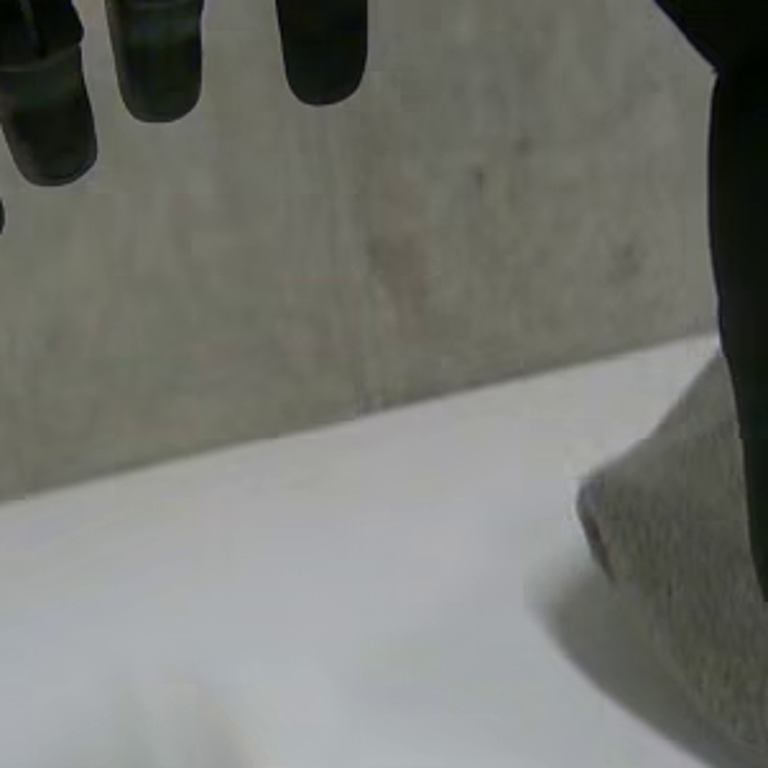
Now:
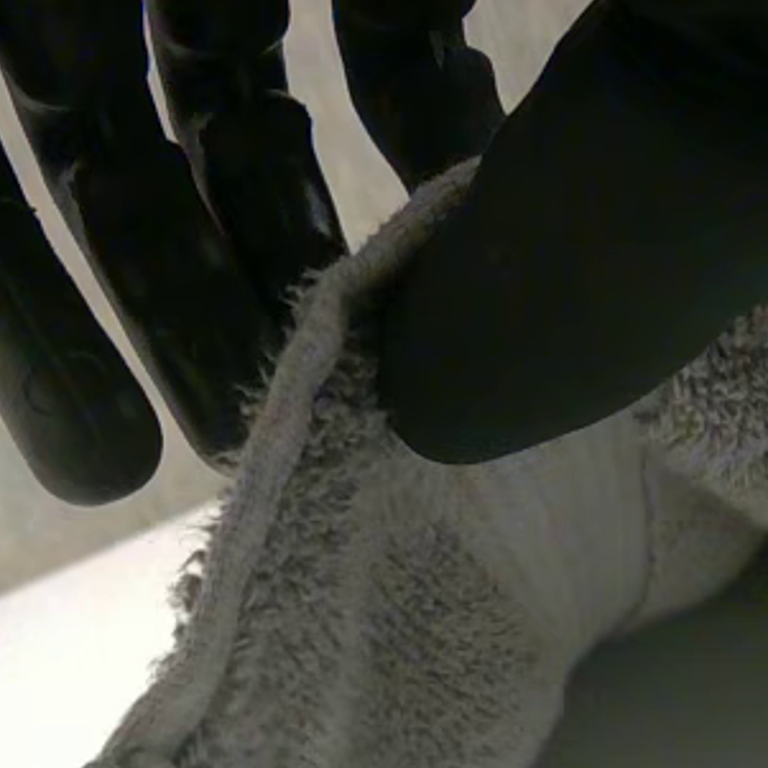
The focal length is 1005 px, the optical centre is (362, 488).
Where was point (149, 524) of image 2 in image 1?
out of view
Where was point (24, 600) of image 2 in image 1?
out of view
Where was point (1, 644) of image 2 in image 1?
out of view
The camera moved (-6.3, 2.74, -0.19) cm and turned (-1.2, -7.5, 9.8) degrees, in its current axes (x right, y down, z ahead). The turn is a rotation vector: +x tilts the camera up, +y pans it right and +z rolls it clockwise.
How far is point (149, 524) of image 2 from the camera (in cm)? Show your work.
In image 1: out of view, so can't triangulate
Estimated depth ~ 69.3 cm
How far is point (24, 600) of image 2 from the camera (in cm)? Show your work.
In image 1: out of view, so can't triangulate
Estimated depth ~ 65.9 cm
